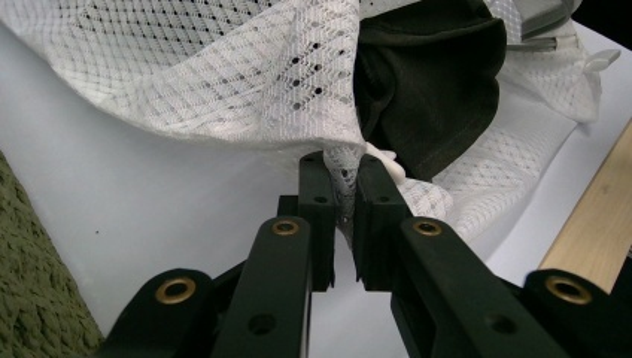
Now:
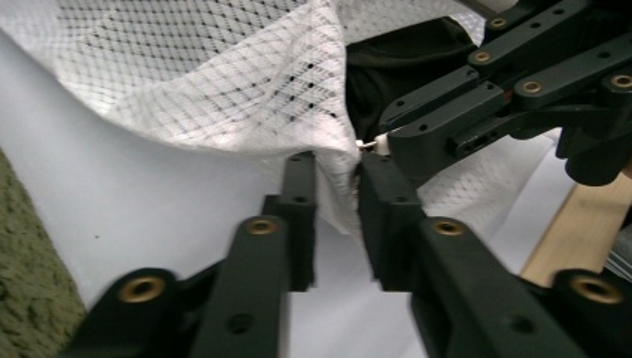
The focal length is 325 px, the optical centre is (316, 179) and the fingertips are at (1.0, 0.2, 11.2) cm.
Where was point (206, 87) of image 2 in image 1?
[208, 74]
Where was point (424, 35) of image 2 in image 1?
[442, 9]
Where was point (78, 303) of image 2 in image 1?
[79, 304]
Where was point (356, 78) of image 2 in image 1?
[368, 58]
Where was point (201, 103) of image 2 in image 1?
[202, 91]
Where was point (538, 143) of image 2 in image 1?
[563, 123]
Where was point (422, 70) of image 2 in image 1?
[441, 47]
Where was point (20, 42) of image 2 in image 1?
[10, 25]
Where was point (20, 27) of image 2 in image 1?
[9, 8]
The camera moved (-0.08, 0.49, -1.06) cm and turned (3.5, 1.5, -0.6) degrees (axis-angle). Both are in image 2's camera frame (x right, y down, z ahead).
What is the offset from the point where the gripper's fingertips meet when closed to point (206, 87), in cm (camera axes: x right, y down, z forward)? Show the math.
In image 1: (208, 74)
Lens distortion: small
Corrected for the turn = (208, 74) rotated by (-3.5, -1.5, 0.6) degrees = (201, 94)
Shift in y = 94 - 87 = 7 px, too small to triangulate
Depth by eye ≈ 15.1 cm
Right of the camera = (x - centre x) × depth / focal length = (206 - 316) × 15.1 / 325 = -5.1 cm
Down from the camera = (y - centre y) × depth / focal length = (87 - 179) × 15.1 / 325 = -4.3 cm
From the fingertips = (right, down, depth) - fingertips = (-5.1, -4.3, 15.1) - (1.0, 0.2, 11.2) = (-6.1, -4.5, 3.9) cm
Between the fingers? no
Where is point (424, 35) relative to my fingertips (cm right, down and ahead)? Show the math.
In image 1: (442, 9)
Lens distortion: small
Corrected for the turn = (442, 9) rotated by (-3.5, -1.5, 0.6) degrees = (430, 36)
Shift in x = 430 - 424 = 6 px, too small to triangulate
Depth by eye ≈ 19.1 cm
Right of the camera = (x - centre x) × depth / focal length = (424 - 316) × 19.1 / 325 = 6.3 cm
Down from the camera = (y - centre y) × depth / focal length = (35 - 179) × 19.1 / 325 = -8.5 cm
From the fingertips = (right, down, depth) - fingertips = (6.3, -8.5, 19.1) - (1.0, 0.2, 11.2) = (5.3, -8.7, 7.9) cm
Between the fingers? no
